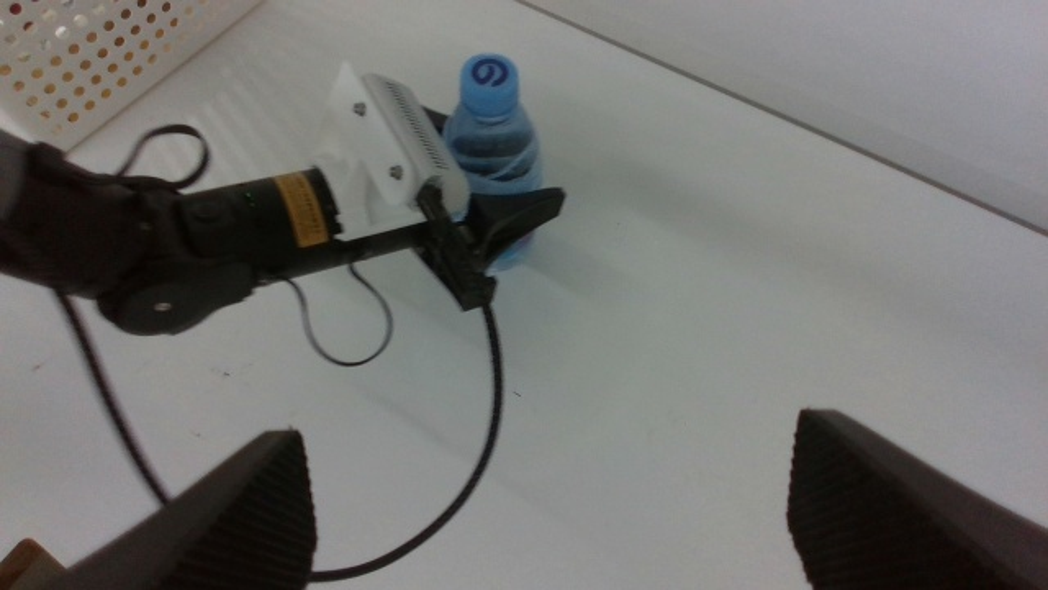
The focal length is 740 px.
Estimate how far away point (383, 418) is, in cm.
47.0
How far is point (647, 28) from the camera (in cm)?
65.7
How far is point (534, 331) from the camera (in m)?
0.50
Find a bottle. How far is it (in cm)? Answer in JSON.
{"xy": [488, 131], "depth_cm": 43.1}
